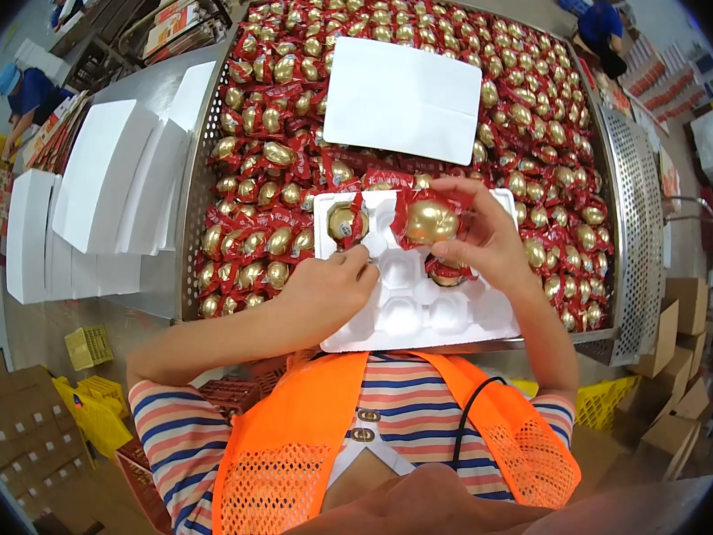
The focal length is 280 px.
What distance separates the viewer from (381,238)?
1.116ft

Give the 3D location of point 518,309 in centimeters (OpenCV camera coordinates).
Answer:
(18.8, 4.8, 27.6)

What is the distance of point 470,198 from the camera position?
23.7 cm

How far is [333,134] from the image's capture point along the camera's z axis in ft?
1.33

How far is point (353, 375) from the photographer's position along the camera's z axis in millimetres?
288

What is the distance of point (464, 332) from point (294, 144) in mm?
460

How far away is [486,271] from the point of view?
0.807ft

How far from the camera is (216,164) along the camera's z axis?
51.9cm

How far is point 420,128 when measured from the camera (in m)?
0.42

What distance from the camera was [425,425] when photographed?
23.5cm

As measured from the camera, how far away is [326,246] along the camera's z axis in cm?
33.6

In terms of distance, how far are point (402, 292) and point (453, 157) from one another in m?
0.27

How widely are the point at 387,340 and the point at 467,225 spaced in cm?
16.8

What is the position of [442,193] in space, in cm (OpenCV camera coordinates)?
(8.0, -6.8, 23.9)

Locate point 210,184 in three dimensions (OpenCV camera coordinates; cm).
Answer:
(-30.9, -17.7, 50.5)
